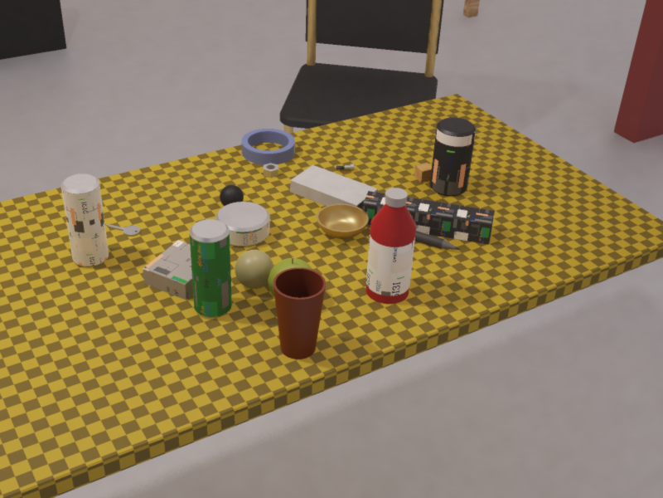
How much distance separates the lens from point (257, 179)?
152.9 cm

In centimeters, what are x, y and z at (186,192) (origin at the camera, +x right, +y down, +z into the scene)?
(-24.6, -9.5, 148.3)

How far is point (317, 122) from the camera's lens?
2.472m

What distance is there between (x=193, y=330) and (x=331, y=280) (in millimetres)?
225

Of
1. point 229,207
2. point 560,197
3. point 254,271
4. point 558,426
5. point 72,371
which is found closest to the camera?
point 72,371

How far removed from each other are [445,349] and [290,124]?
76.9 cm

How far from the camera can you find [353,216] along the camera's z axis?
141.8 cm

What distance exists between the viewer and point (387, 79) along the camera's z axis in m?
2.728

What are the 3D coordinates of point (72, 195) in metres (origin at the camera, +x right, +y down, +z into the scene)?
(-0.364, -0.075, 1.223)

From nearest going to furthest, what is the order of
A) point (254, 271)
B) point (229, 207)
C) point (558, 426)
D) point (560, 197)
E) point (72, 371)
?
point (72, 371) → point (254, 271) → point (229, 207) → point (560, 197) → point (558, 426)

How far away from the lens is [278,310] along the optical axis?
1112mm

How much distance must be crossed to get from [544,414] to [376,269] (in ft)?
3.744

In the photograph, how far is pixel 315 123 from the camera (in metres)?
2.472

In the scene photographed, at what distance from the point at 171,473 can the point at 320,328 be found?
3.121 feet

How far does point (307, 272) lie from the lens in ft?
3.717

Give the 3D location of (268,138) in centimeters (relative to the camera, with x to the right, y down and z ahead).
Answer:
(-11.9, -20.8, 163.9)

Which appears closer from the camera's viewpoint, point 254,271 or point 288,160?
point 254,271

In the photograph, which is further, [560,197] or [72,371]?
[560,197]

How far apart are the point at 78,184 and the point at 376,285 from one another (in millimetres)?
447

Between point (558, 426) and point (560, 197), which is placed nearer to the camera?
point (560, 197)

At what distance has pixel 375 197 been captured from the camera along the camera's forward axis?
1.419m

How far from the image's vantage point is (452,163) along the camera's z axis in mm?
1468

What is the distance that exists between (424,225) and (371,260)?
0.200 meters
